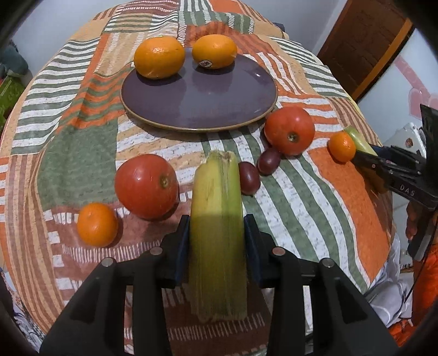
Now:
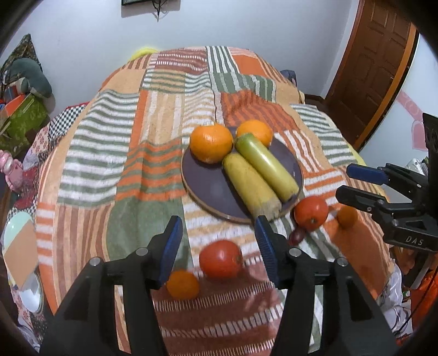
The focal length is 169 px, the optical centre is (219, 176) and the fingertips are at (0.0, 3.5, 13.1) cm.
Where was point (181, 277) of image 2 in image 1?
[91, 212]
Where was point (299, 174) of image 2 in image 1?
[272, 87]
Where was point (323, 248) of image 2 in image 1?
[309, 182]
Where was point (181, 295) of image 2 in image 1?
[89, 239]
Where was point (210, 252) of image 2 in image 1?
[125, 171]
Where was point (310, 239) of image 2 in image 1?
[289, 167]
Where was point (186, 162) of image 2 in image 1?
[129, 80]
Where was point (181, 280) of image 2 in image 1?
[90, 216]
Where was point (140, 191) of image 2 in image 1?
[77, 118]
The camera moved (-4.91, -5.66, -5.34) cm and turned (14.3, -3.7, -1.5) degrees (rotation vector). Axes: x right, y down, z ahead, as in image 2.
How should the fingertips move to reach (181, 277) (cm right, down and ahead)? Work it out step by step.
Same point in image 1: (91, 212)
Lens distortion: too large to triangulate
Estimated depth ~ 14.5 cm
Right of the camera ~ -3.9 cm
Down from the camera ~ 10.2 cm
Offset = (right, down, depth) - fingertips = (-3.9, 10.2, 14.5) - (0.0, 3.5, 13.1) = (-3.9, 6.7, 1.4) cm
Between the fingers? no
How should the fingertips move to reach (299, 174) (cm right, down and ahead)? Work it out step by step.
Same point in image 1: (272, 87)
Lens distortion: too large to triangulate
Estimated depth ~ 25.1 cm
Right of the camera ~ 12.9 cm
Down from the camera ~ -0.3 cm
Offset = (right, down, depth) - fingertips = (12.9, -0.3, 25.1) - (0.0, 3.5, 13.1) = (12.9, -3.8, 12.0) cm
Between the fingers? no
